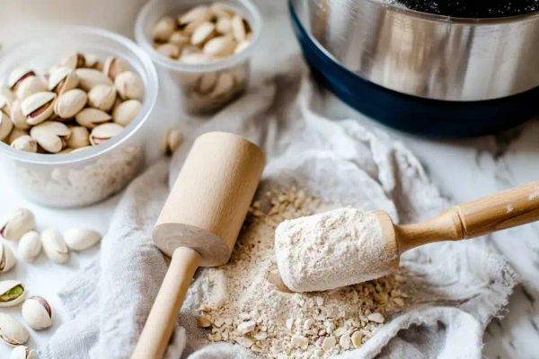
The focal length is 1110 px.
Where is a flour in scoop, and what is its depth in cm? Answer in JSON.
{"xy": [332, 250], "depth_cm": 51.3}
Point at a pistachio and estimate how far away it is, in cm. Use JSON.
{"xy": [51, 135], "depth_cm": 56.4}
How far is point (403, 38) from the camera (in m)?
0.528
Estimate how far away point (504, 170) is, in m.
0.591
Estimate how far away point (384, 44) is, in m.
0.536
